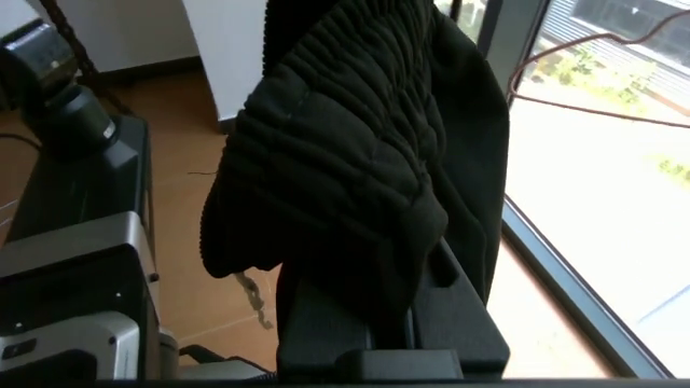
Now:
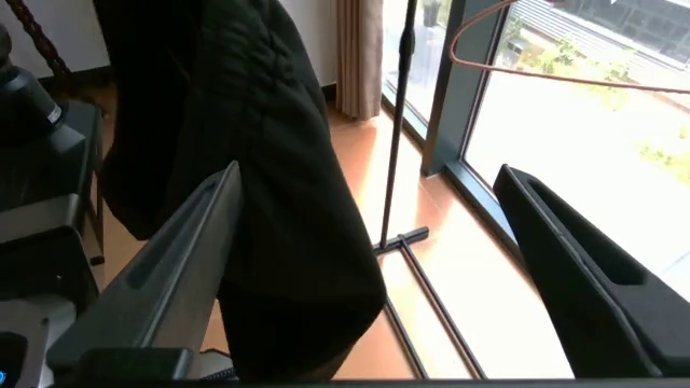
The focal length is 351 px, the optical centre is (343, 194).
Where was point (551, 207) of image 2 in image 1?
on the gripper
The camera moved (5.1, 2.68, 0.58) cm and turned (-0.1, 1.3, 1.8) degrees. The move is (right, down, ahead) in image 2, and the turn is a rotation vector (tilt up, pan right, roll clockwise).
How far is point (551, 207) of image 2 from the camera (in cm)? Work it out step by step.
Same point in image 1: it moves with the camera, so can't triangulate
Estimated depth ≈ 11.6 cm
